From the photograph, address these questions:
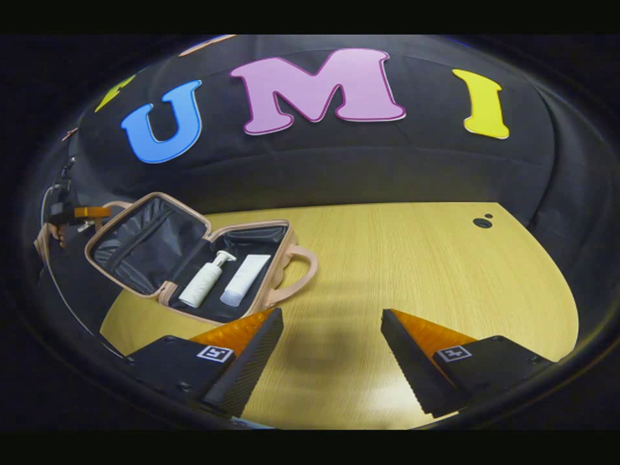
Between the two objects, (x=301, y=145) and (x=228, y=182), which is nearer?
(x=301, y=145)

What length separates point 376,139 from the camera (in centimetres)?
40.4

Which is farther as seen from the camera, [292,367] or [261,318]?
[292,367]

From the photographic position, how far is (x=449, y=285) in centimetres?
27.4

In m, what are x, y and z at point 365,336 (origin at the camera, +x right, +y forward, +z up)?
(0.078, 0.234, -0.168)

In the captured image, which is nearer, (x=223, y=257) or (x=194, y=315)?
(x=194, y=315)

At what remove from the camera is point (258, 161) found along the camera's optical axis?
49.4 centimetres

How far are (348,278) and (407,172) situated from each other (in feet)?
1.19

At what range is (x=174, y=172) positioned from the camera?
52.4cm

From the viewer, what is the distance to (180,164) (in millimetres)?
499

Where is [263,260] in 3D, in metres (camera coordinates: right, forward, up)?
(-0.101, 0.407, -0.066)

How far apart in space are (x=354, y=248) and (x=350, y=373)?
0.936 ft

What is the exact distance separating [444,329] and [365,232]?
37.9 cm

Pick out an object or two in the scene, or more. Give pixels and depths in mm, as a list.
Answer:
- white pump bottle (206, 278): 356 mm
- light wooden table (429, 271): 313 mm
- white tube (245, 279): 353 mm
- small beige suitcase (283, 249): 386 mm

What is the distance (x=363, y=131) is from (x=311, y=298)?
430 millimetres

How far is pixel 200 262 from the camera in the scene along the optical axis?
0.41 metres

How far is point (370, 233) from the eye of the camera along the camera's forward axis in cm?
44.8

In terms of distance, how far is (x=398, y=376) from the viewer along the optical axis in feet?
0.53
